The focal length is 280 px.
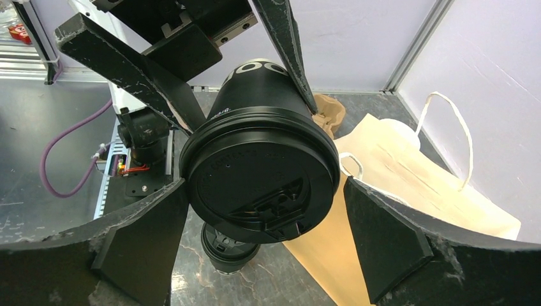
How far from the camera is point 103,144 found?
1.927 feet

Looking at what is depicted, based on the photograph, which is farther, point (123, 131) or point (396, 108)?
point (396, 108)

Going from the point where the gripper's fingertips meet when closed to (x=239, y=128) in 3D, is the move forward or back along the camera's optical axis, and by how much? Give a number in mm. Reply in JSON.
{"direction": "back", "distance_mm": 20}

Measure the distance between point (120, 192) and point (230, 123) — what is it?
1.603ft

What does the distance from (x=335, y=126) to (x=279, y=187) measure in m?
0.548

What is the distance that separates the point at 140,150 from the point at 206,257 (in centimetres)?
23.9

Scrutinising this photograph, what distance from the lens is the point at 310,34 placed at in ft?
2.544

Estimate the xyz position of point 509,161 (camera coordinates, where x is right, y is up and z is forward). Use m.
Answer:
(0.548, -0.018, 0.623)

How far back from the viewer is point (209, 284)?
45.7 centimetres

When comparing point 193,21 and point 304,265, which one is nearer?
point 193,21

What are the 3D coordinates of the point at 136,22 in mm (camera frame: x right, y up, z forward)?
(-85, 85, 176)

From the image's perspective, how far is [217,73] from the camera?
81.2 centimetres

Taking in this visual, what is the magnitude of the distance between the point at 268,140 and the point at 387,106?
2.783 ft

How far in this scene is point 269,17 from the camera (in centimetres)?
15.9

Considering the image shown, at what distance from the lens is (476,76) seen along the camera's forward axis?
2.259ft

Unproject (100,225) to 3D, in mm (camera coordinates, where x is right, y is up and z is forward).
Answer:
(-52, -22, 85)

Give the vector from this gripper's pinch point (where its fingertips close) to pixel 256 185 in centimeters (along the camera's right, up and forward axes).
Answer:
(-0.5, 0.1, -0.9)

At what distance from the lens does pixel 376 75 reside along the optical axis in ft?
3.078

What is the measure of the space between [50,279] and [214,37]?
0.188 metres

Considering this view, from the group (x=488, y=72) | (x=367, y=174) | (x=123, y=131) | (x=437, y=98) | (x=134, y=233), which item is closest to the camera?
(x=134, y=233)

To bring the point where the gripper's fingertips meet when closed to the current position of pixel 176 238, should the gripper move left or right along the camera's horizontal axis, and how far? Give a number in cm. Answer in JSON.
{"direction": "left", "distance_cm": 4.2}

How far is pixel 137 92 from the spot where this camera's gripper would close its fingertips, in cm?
10.1

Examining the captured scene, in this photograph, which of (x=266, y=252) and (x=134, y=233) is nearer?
(x=134, y=233)

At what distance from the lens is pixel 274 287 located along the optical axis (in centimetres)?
47.2

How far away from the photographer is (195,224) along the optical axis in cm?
51.9

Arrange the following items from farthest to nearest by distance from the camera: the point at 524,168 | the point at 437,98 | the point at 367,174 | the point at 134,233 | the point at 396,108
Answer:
the point at 396,108 > the point at 437,98 > the point at 524,168 > the point at 367,174 > the point at 134,233

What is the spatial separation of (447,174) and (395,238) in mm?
300
